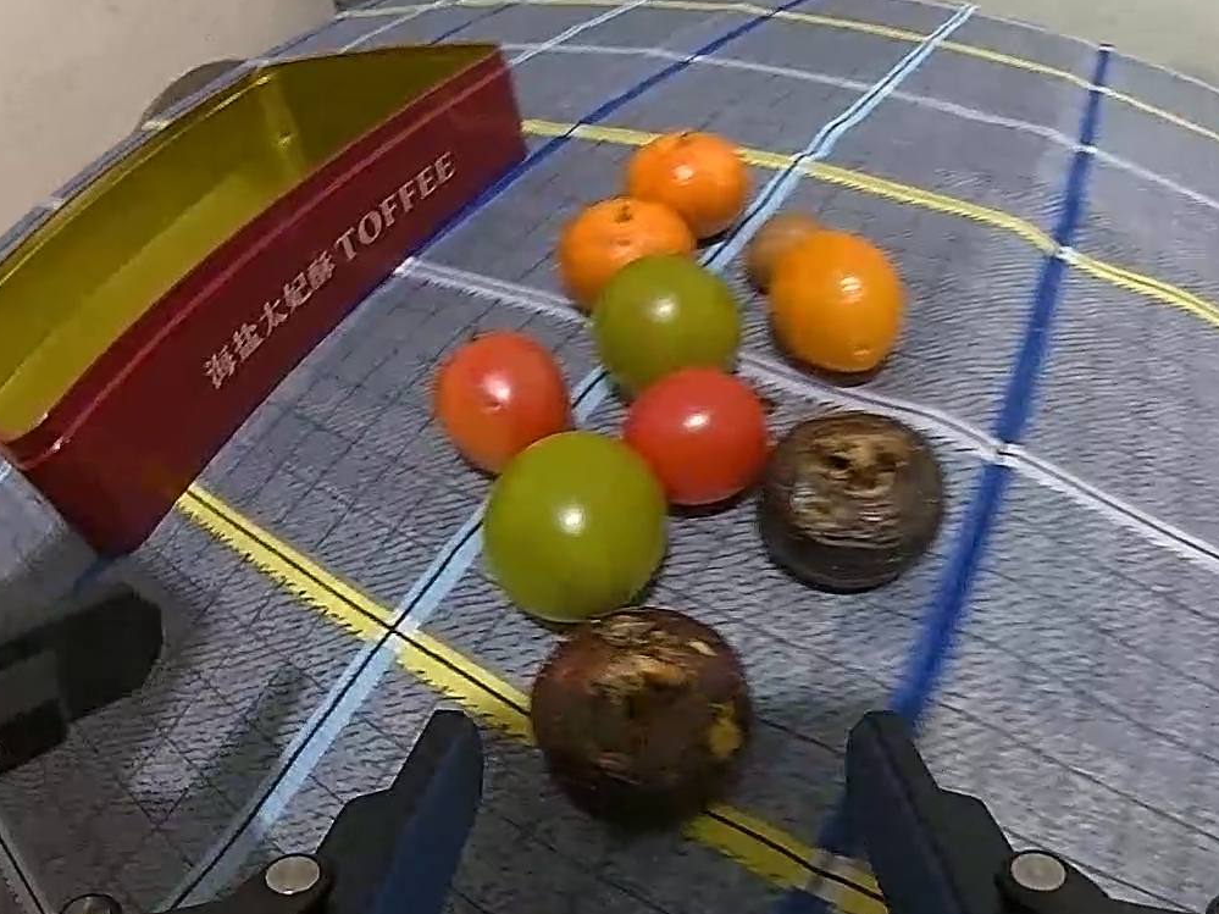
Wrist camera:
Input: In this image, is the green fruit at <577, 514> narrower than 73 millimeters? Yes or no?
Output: yes
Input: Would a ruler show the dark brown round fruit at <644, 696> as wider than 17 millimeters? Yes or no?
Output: yes
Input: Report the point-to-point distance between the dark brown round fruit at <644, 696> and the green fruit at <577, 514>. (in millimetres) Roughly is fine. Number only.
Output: 35
